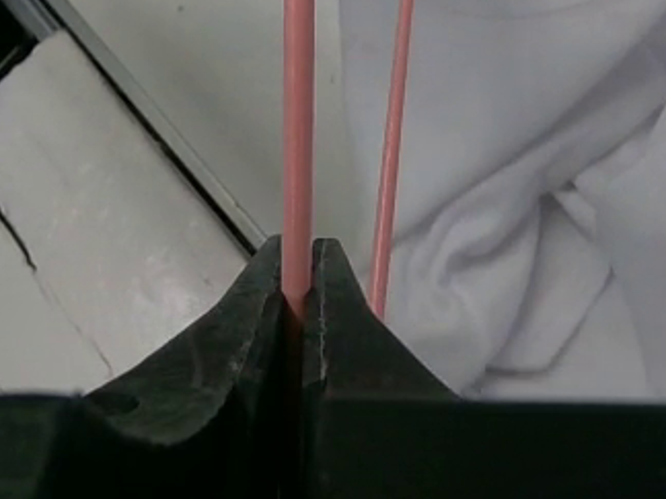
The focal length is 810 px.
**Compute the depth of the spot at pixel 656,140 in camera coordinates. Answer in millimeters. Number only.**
316

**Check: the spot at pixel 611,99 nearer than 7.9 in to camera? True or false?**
false

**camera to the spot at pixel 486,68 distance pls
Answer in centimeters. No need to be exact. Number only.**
31

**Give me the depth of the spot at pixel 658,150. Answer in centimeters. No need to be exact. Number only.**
31

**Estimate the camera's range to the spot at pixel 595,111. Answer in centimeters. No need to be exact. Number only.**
32

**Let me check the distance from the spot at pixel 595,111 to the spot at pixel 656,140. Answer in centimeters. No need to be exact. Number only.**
3

